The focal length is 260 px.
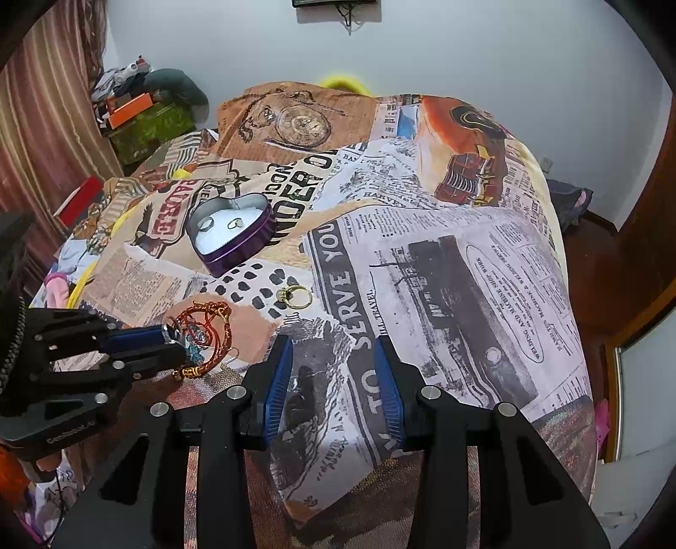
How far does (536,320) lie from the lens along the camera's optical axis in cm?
17.3

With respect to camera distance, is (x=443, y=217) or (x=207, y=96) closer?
(x=443, y=217)

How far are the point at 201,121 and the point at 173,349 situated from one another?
6.105ft

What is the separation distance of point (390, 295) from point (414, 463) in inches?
4.78

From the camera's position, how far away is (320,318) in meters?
0.179

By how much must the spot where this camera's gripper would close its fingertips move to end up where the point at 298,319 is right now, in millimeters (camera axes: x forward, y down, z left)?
(48, -9, 23)

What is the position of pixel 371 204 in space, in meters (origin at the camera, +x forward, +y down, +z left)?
(0.249, -0.074, -0.041)

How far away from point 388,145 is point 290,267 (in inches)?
11.92

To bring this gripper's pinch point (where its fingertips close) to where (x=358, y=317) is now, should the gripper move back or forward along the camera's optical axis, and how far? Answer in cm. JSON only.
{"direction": "forward", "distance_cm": 5.3}

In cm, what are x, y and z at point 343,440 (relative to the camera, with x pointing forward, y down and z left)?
(11.9, 8.6, -0.7)

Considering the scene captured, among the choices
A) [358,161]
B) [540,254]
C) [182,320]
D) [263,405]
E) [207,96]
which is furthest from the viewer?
[207,96]

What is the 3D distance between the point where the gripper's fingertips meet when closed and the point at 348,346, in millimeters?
37

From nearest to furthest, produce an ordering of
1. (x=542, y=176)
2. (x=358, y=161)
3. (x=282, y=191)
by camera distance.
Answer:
(x=282, y=191)
(x=358, y=161)
(x=542, y=176)

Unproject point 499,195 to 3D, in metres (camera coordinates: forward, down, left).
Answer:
(0.348, -0.138, -0.279)

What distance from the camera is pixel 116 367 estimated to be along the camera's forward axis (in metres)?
0.103

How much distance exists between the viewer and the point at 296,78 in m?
1.087

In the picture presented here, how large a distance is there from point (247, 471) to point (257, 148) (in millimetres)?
553

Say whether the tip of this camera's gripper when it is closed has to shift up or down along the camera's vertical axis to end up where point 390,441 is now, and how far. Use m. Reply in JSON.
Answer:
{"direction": "down", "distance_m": 0.050}

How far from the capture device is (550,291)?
19.0 cm

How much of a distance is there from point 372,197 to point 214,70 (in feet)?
5.239

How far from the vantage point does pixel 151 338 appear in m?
0.146

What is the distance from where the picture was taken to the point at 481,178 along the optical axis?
38.3cm

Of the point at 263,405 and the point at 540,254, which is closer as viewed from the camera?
the point at 263,405

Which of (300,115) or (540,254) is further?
(300,115)

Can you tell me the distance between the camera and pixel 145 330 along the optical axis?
142 millimetres

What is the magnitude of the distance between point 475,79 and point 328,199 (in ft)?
4.063

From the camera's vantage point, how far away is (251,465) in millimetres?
105
